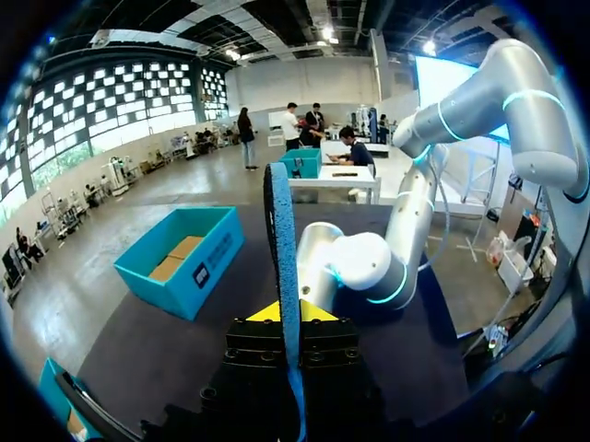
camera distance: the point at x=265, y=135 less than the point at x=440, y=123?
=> No.
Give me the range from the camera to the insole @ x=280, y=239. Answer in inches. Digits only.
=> 2.8
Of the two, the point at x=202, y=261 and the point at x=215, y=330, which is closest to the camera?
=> point at x=215, y=330
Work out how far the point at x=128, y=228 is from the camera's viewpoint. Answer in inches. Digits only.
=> 100.0
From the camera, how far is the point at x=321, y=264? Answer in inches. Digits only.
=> 13.4
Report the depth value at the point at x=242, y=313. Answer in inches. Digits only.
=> 17.1
